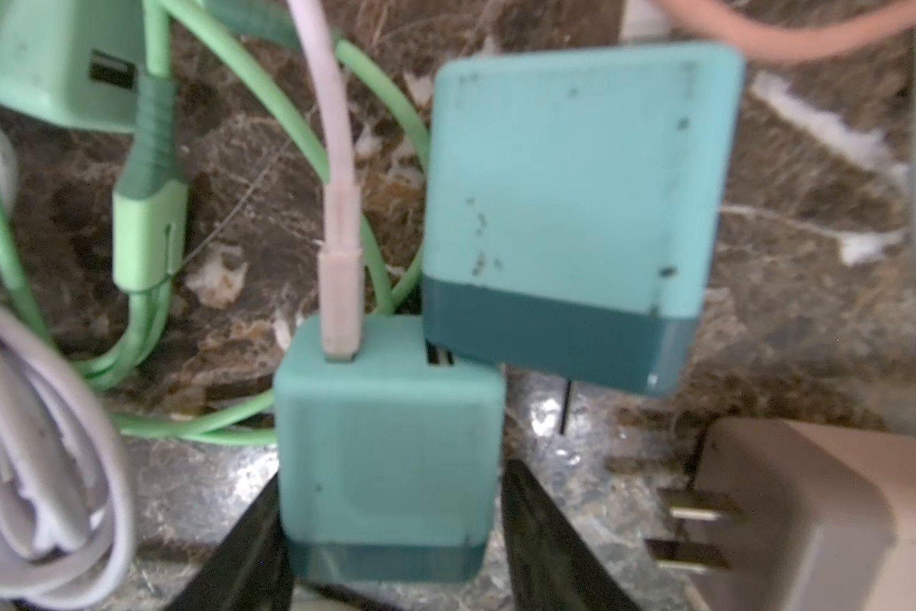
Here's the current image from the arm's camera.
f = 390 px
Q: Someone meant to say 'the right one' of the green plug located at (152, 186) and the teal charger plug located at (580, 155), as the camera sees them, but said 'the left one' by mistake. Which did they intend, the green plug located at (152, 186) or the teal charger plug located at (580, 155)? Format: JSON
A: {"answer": "the teal charger plug"}
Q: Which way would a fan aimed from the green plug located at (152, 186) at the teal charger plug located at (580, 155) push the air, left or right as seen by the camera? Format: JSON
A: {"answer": "right"}
